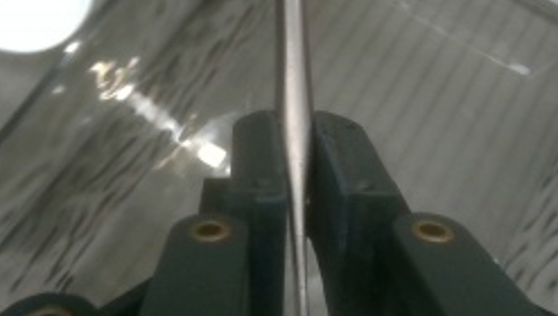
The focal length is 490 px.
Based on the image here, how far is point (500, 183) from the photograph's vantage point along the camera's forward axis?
9.17 inches

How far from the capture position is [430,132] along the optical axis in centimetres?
23.6

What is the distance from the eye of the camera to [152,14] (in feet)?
0.602

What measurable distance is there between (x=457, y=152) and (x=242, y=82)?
0.106 meters

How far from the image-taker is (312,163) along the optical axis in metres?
0.088

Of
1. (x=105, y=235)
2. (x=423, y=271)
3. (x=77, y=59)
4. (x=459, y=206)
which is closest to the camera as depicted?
(x=423, y=271)

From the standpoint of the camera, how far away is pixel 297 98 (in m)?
0.087

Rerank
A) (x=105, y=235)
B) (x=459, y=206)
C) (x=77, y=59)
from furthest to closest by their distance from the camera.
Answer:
(x=459, y=206) > (x=105, y=235) > (x=77, y=59)

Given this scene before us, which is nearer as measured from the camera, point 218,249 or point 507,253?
point 218,249

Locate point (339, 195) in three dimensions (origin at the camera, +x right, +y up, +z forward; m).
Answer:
(0.009, -0.006, 0.076)

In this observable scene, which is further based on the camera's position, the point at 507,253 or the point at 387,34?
the point at 387,34

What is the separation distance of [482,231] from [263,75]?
12.1 cm

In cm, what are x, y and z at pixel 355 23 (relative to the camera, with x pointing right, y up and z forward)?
(3.9, 6.8, 24.6)

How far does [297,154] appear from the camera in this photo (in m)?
0.087

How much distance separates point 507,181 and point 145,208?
164mm

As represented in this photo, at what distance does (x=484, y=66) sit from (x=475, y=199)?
0.222ft

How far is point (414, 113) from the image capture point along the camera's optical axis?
0.237 m

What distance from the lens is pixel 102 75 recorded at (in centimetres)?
17.4

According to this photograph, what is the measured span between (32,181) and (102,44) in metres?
0.057

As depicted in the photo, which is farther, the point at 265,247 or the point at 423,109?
the point at 423,109

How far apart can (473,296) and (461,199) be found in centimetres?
18.0

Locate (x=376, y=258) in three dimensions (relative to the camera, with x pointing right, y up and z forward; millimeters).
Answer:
(15, -15, 78)

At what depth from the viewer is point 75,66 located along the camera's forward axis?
0.503 ft
